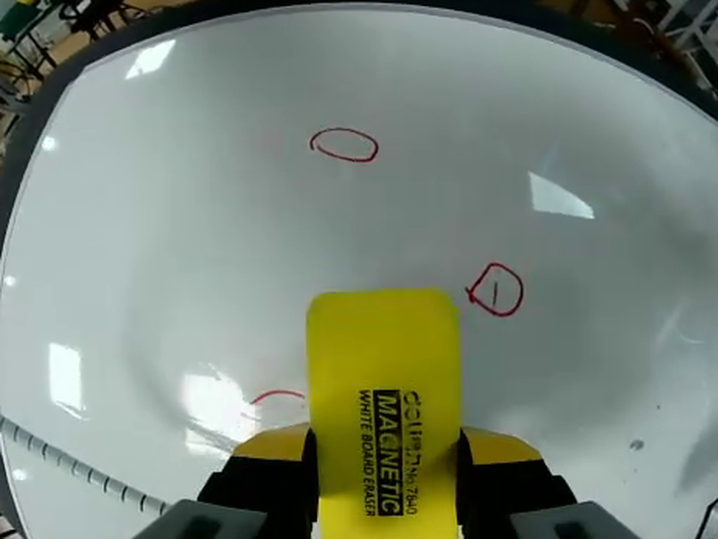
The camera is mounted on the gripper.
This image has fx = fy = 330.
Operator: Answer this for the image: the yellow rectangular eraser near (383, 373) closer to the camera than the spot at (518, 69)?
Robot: Yep.
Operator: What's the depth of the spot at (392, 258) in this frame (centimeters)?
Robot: 16.0 cm.
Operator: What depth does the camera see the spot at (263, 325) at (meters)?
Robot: 0.156 m.
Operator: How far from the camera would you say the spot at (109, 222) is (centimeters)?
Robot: 17.7 cm.
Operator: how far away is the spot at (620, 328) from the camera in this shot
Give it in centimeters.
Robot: 14.4 cm.
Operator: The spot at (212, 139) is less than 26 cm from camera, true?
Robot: Yep.
